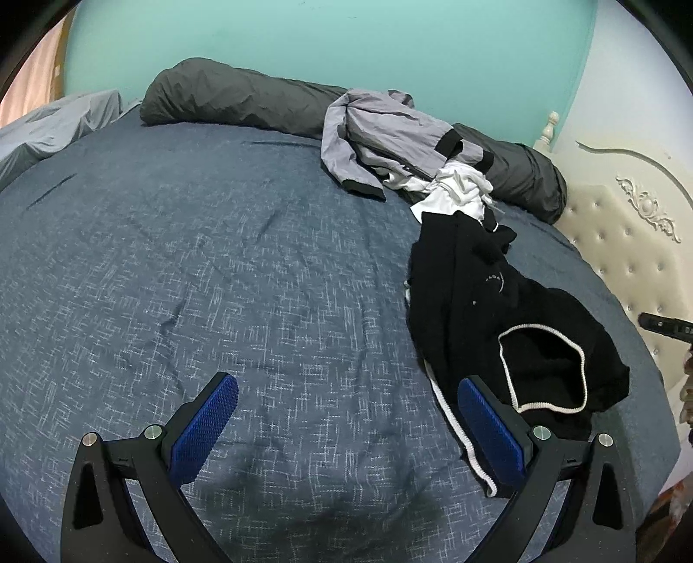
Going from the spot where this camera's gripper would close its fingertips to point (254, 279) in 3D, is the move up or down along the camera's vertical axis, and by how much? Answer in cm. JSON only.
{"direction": "up", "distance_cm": 5.2}

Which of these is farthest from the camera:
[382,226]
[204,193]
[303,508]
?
[382,226]

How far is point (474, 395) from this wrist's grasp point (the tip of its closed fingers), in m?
0.064

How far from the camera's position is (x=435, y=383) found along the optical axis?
0.789 ft

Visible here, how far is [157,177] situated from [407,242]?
1.505 feet

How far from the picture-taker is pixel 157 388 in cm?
15.8

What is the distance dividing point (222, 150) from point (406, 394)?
1.973 ft

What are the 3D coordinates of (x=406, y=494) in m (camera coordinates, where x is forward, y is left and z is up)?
(0.161, -0.046, -0.153)

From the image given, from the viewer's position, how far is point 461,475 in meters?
0.177

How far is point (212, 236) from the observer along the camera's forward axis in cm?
28.7

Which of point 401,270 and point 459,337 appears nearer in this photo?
point 459,337

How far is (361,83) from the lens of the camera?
763 mm

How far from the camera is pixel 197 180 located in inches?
14.62

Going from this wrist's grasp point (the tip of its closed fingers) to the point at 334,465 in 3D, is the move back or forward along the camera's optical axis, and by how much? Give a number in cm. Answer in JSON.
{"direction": "forward", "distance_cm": 3.8}

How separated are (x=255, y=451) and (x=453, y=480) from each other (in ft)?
0.534

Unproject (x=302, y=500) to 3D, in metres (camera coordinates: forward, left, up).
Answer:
(0.141, 0.031, -0.140)

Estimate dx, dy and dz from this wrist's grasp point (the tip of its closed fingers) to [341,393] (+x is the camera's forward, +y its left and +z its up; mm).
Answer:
(83, 6, -47)

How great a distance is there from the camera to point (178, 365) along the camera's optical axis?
178mm

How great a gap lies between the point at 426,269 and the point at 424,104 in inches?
36.75

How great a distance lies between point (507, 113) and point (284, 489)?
1.368 metres

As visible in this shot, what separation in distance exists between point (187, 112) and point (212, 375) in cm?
80.4

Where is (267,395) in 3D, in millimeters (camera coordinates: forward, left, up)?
(193, 64, -78)

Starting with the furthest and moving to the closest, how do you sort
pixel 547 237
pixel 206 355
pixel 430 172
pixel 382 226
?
pixel 547 237, pixel 430 172, pixel 382 226, pixel 206 355

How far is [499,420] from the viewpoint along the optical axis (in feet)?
0.228

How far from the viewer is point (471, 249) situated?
0.296m

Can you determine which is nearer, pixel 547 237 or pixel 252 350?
pixel 252 350

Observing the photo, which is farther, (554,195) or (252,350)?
(554,195)
